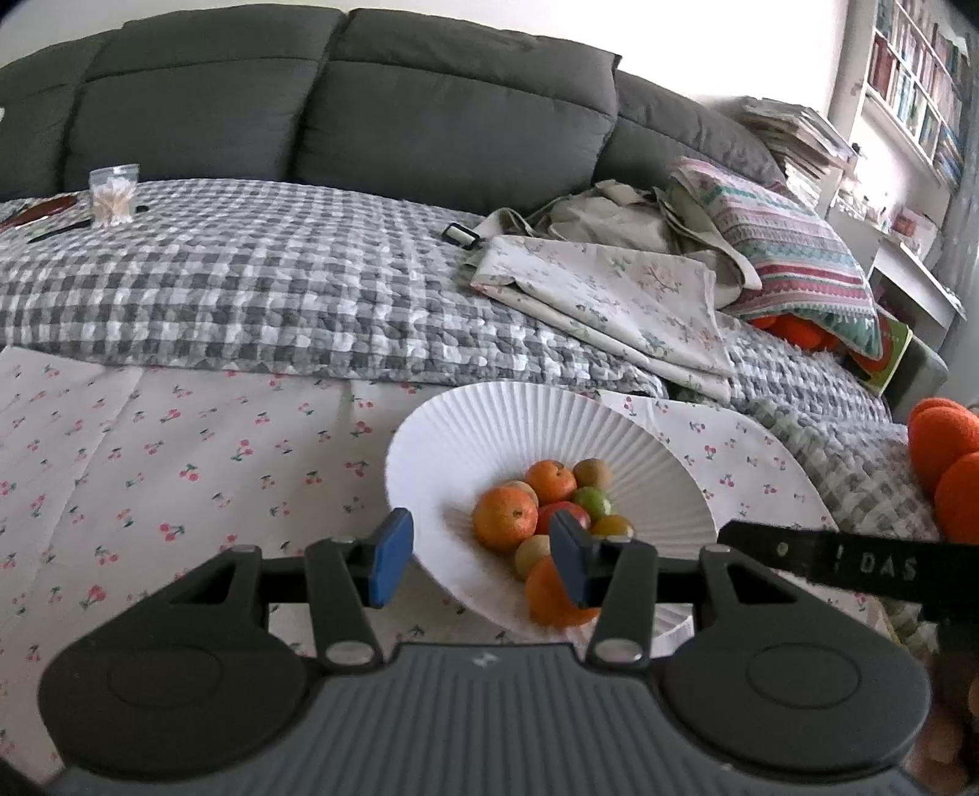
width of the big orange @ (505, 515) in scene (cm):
3.7
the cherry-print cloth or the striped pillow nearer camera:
cherry-print cloth
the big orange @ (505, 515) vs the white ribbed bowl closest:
big orange
